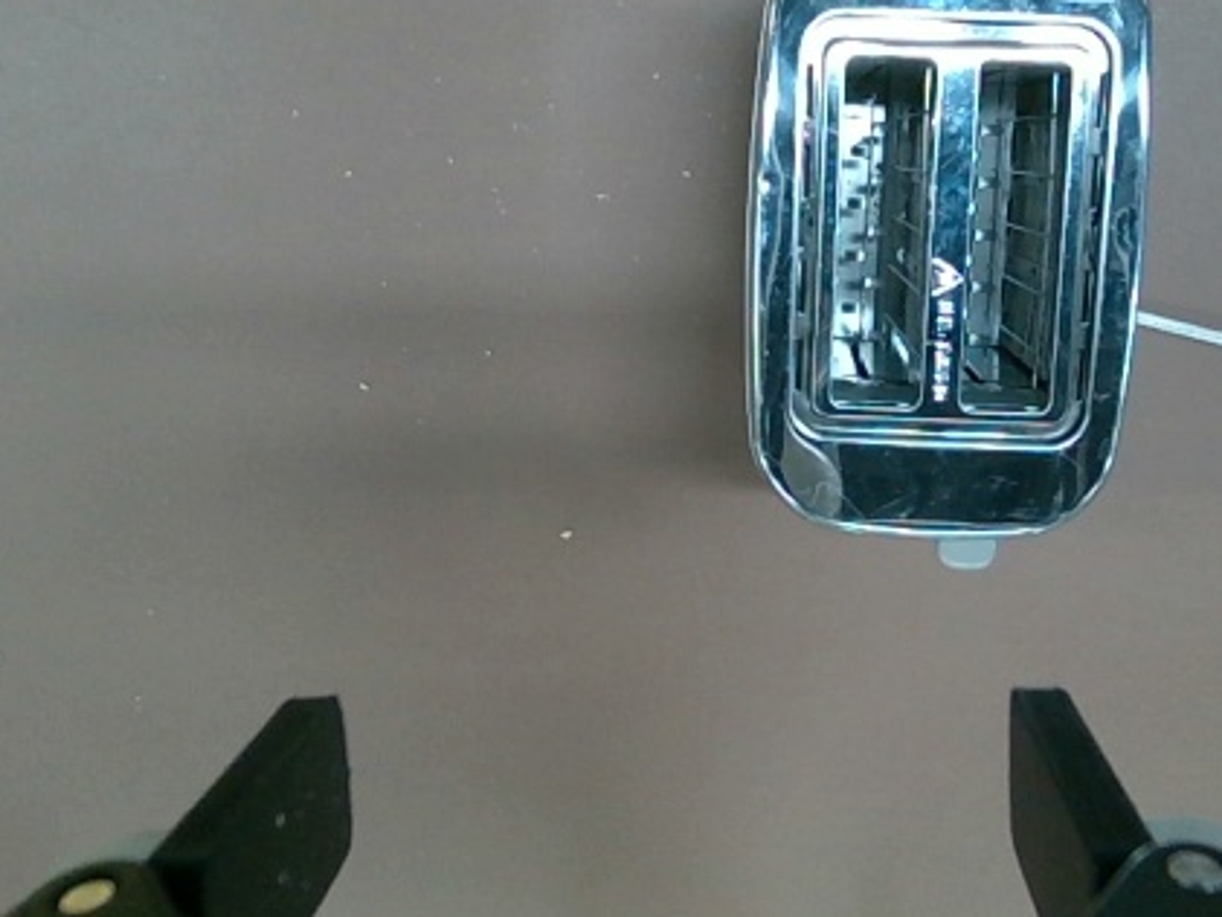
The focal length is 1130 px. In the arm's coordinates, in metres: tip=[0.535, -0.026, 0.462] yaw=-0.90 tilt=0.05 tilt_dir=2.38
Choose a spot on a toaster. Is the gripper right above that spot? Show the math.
Toaster: pixel (953, 265)
Where the gripper would land: (751, 362)
Gap right in the picture ≈ 0.079 m
Gap up in the picture ≈ 0.039 m
Picture right, in the arm's axes = (cos(yaw), sin(yaw)) = (cos(-0.90), sin(-0.90)) = (0.622, -0.783)
Picture up, in the arm's axes = (-sin(yaw), cos(yaw)) = (0.783, 0.622)
Move = gap right × picture right + gap up × picture up = 0.079 × (0.622, -0.783) + 0.039 × (0.783, 0.622) = (0.080, -0.038) m
Goal = tip + move = (0.535, -0.026) + (0.080, -0.038) = (0.615, -0.064) m
Length of the move = √(0.080² + (-0.038)²) = 0.089 m
Lined up (within 0.02 m)? 0.089 ≥ 0.02, so no
